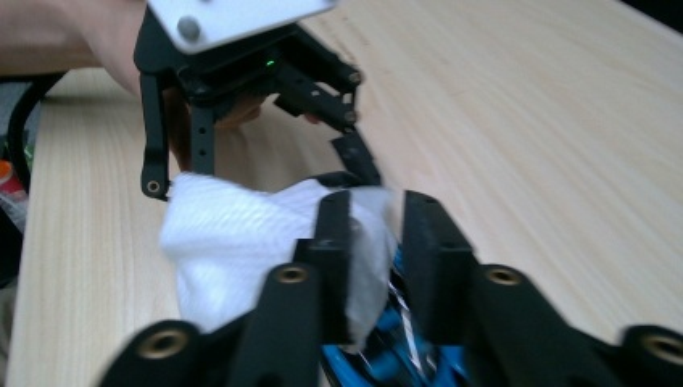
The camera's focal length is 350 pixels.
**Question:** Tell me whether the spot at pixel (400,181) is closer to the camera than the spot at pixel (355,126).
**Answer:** no

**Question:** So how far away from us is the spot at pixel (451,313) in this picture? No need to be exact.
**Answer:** Looks like 0.07m.

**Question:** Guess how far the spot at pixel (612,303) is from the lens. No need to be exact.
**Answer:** Depth: 0.19m.

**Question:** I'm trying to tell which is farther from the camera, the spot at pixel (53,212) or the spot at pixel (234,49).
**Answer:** I'd go with the spot at pixel (53,212).

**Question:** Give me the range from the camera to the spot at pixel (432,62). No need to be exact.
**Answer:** Its depth is about 0.33m.

